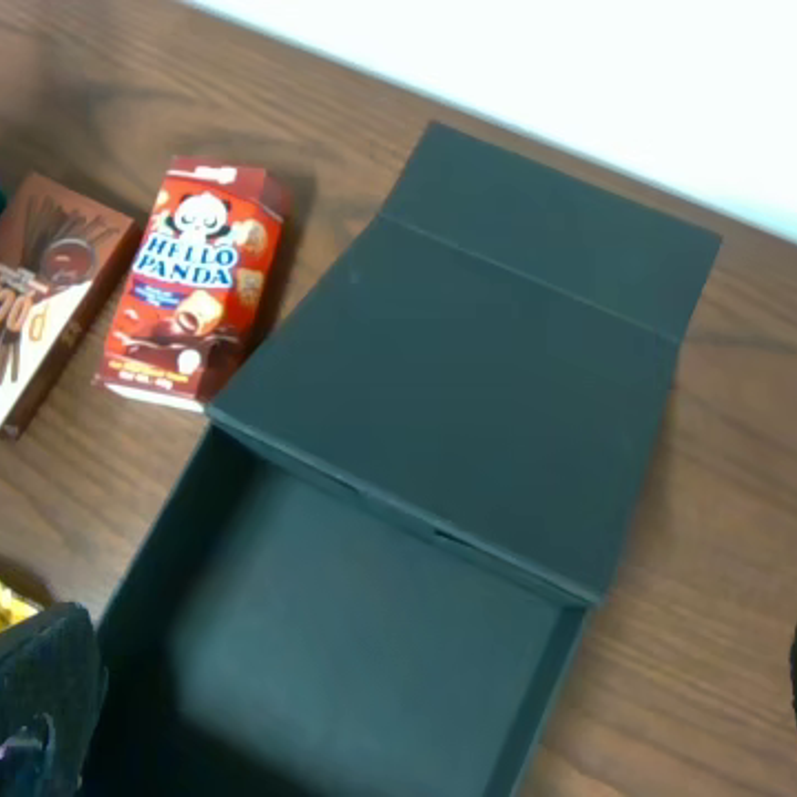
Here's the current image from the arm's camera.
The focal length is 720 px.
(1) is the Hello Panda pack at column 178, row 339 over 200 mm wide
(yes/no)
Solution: No.
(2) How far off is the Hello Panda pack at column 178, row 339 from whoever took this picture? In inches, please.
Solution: Around 15.4 in.
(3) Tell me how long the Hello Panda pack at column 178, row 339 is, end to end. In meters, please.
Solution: My estimate is 0.144 m.
